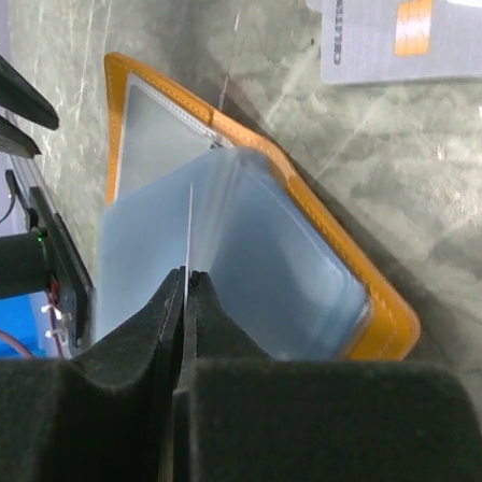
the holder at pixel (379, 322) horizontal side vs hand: right
